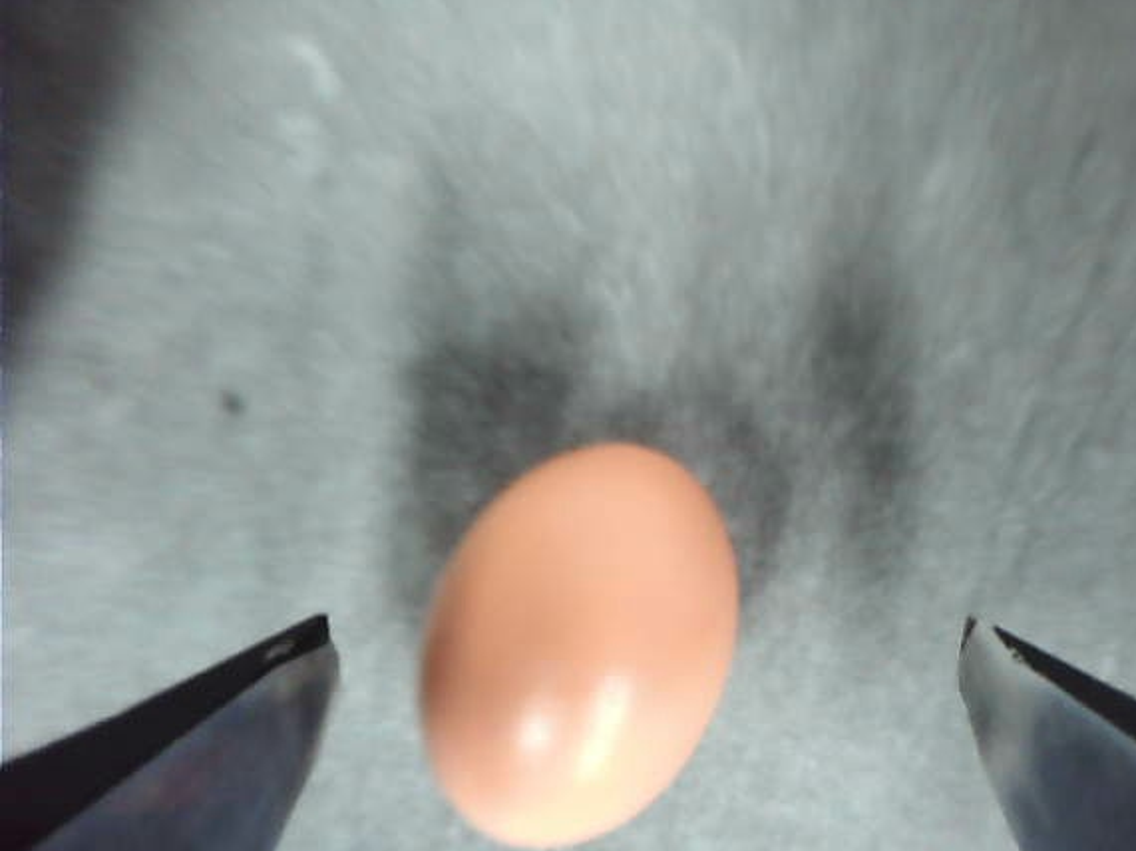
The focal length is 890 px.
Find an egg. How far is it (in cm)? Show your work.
Pixel: (581, 641)
Endpoints: (511, 845), (644, 447)
Apparent span = √((644 − 511)² + (845 − 447)²) = 420 px
True span ≈ 5.8 cm
Depth = focal length × true span ÷ apparent span = 890 × 5.8 ÷ 420 = 12.3 cm
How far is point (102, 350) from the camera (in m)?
0.157
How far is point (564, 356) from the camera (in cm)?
15.1
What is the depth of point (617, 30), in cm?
14.7
